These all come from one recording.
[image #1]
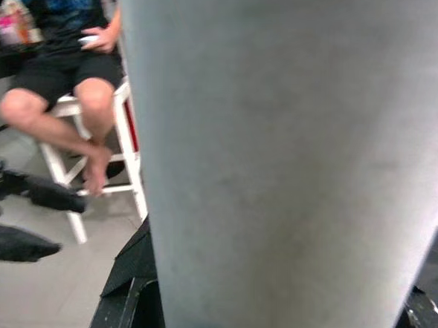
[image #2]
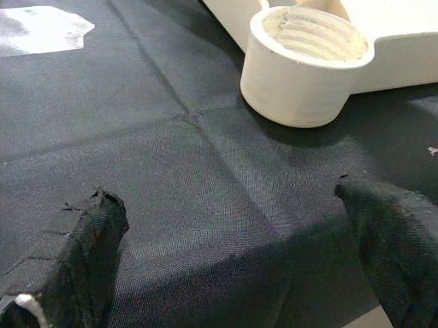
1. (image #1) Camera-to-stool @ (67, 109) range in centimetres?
98.2 centimetres.
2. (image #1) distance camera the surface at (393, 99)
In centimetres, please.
4.6 centimetres.
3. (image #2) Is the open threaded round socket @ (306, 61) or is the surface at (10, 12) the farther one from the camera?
The surface at (10, 12).
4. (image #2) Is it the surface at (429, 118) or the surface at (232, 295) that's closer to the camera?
The surface at (232, 295).
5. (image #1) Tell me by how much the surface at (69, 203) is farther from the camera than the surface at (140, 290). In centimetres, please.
20.9 centimetres.
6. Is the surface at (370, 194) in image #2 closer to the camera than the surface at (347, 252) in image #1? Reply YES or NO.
NO.
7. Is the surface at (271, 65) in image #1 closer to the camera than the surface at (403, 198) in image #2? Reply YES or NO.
YES.
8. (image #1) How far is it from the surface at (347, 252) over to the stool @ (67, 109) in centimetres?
108.4 centimetres.
